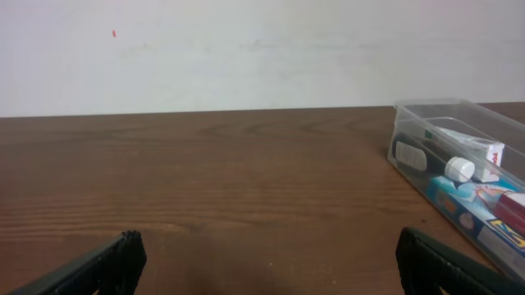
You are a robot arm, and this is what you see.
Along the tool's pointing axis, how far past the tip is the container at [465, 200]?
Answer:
0.185 m
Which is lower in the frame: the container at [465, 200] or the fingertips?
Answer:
the fingertips
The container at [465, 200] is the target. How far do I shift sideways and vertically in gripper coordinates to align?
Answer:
right: 0.240 m, down: 0.123 m
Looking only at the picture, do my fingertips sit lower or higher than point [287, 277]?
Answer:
higher
